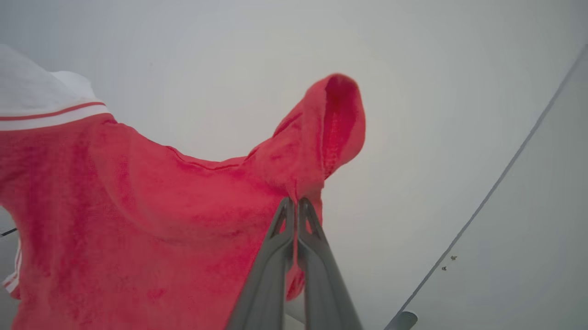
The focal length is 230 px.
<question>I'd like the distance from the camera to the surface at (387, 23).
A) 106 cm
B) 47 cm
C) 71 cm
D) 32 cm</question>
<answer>D</answer>
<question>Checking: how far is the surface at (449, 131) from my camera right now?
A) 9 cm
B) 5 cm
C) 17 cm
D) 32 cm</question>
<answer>D</answer>
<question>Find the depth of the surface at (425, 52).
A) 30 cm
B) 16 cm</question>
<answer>A</answer>
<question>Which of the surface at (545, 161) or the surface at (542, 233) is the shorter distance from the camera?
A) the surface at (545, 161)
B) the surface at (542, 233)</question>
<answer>A</answer>
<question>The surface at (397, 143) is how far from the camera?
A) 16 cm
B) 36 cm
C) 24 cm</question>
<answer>B</answer>
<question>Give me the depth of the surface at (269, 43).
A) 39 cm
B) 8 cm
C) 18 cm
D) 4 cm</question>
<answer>A</answer>
